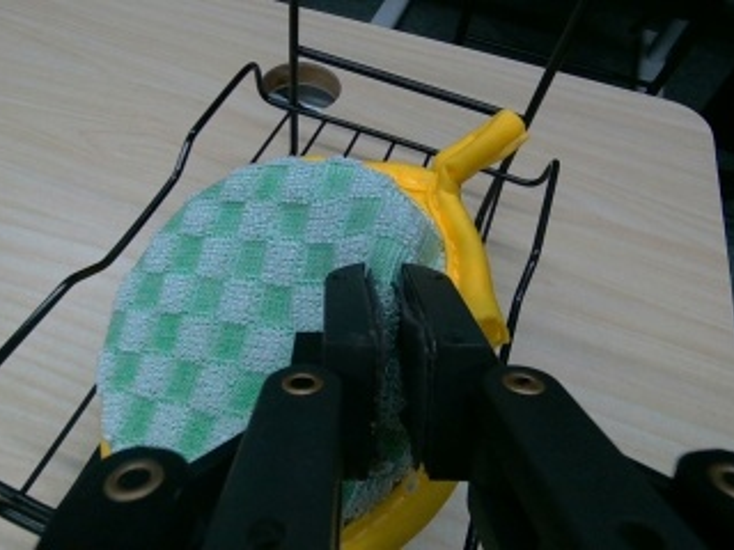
### Find the round green-and-white checked pot holder. Give the pixel, then the depth in meters.
x=255, y=289, 0.12 m

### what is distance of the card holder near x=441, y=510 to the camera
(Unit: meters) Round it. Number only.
Not found

